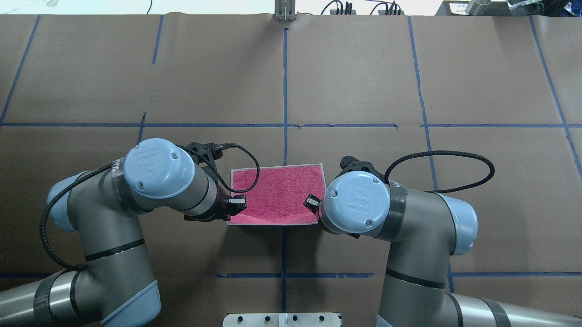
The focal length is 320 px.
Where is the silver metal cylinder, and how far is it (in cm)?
(475, 7), 107.8 cm
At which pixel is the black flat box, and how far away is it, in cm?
(447, 8), 110.8 cm
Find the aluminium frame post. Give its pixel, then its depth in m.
(284, 10), 0.989 m
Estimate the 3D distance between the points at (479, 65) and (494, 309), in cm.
81.4
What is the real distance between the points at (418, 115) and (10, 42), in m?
1.259
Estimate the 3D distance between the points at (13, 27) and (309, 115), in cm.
99.5
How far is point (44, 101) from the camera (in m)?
0.916
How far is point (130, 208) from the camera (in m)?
0.422
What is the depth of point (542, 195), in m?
0.830
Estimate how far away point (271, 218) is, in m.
0.794
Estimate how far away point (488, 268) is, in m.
0.766
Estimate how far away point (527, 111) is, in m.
0.921
